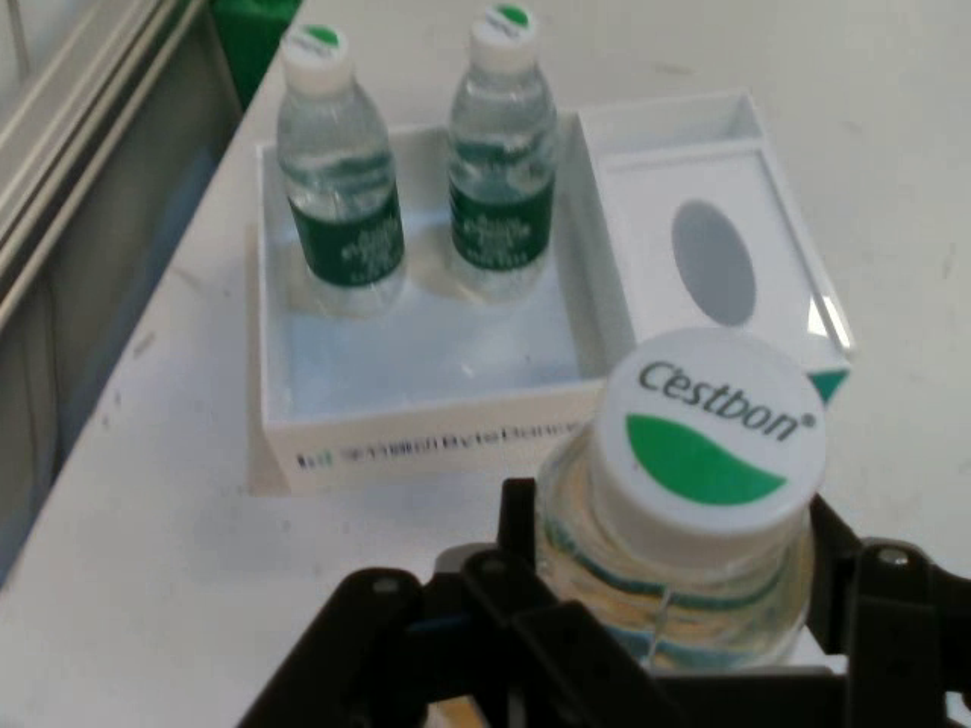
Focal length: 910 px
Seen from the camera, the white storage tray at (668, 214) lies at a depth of 0.518 meters.
